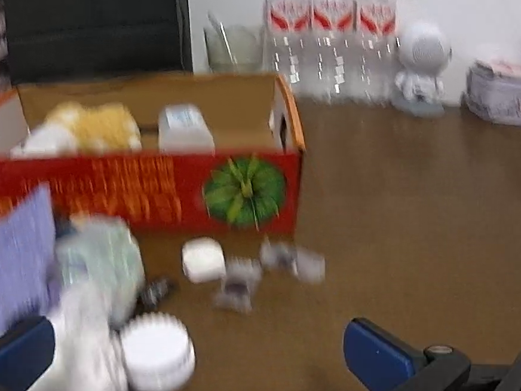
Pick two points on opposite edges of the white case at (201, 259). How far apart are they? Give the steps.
Actual size ≈ 2.9 cm
Edges: (181, 263), (224, 256)
Apparent size = √((224 - 181)² + (263 - 256)²) = 44 px
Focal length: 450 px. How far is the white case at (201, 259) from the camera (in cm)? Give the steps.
Distance from the camera = focal length · actual size / apparent size = 450 · 2.9 / 44 = 29.7 cm
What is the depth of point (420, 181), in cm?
39.4
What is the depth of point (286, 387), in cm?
21.3
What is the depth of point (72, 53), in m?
0.56
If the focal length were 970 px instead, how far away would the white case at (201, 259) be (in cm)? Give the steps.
Distance from the camera = focal length · actual size / apparent size = 970 · 2.9 / 44 = 63.9 cm
